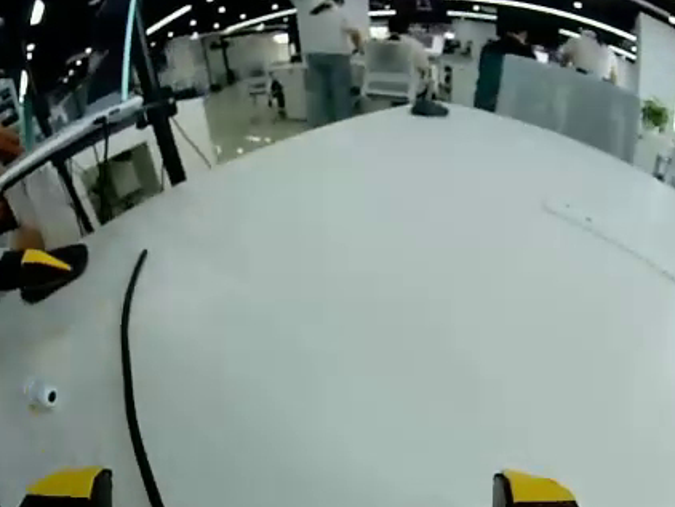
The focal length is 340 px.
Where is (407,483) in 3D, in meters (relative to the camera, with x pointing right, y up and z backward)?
(0.037, -0.105, -0.130)

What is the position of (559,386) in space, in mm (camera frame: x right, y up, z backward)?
(142, -73, -166)

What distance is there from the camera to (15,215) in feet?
3.31

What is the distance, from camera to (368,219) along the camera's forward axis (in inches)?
13.18

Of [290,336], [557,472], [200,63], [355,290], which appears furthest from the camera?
[200,63]

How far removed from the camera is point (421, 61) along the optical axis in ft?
8.79

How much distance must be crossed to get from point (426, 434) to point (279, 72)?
13.449ft

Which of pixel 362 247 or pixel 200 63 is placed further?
pixel 200 63

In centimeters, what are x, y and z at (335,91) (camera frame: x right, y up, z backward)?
(2.5, 162.3, -312.3)

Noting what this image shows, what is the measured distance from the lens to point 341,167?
464 millimetres

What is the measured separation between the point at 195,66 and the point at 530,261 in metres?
5.73

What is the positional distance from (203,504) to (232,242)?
0.782 ft

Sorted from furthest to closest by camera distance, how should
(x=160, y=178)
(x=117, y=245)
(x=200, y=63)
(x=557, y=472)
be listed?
1. (x=200, y=63)
2. (x=160, y=178)
3. (x=117, y=245)
4. (x=557, y=472)

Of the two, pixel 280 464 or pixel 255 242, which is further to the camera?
pixel 255 242

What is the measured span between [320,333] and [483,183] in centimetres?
32.0

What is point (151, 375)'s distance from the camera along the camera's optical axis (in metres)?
0.19

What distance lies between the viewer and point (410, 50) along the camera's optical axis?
2.43m

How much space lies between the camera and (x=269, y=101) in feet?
12.94

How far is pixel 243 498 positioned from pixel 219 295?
0.523ft

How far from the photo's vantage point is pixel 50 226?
3.522 feet

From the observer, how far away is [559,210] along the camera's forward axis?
0.36 metres

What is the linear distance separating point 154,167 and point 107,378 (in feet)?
5.78

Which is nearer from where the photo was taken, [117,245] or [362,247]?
[362,247]
